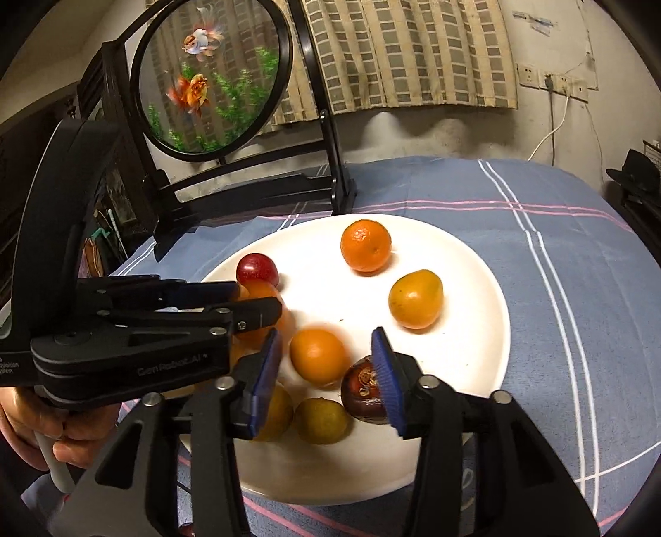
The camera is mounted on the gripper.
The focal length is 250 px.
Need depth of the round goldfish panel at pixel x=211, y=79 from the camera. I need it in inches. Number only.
9.9
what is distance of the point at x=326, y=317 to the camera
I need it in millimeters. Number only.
199
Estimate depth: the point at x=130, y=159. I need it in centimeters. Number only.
102.2
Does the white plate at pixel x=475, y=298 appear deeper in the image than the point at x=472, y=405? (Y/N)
Y
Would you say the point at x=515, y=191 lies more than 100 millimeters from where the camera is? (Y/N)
Y
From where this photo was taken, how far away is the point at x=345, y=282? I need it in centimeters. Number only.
22.4
